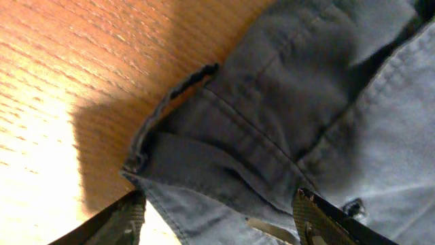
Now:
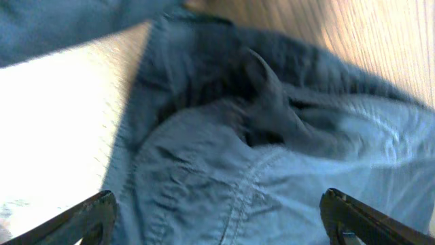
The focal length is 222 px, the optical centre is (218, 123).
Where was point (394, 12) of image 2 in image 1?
out of view
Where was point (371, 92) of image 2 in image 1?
out of view
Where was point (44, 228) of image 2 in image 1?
on the gripper
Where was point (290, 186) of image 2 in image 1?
[373, 141]
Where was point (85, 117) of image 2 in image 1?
out of view
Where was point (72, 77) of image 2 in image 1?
out of view
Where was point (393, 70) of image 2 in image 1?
out of view
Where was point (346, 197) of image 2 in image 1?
on the gripper
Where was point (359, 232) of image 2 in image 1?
on the gripper
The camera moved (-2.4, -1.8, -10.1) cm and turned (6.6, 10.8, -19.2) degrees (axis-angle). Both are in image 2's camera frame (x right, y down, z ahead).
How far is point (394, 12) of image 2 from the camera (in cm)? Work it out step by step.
In image 1: out of view, so can't triangulate
Depth by eye: about 23.8 cm
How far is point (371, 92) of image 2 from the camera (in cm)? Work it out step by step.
In image 1: out of view, so can't triangulate
Depth by eye: about 25.4 cm
